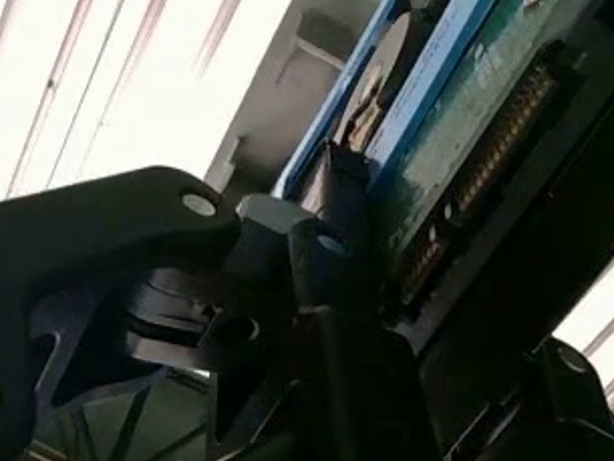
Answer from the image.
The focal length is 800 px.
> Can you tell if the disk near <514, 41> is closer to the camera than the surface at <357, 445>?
no
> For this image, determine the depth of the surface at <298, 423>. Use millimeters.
87 millimeters
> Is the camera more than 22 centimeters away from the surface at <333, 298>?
no
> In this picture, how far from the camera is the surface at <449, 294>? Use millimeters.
118 millimeters
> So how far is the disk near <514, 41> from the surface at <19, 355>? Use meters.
0.082 meters
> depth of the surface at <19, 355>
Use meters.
0.076 meters
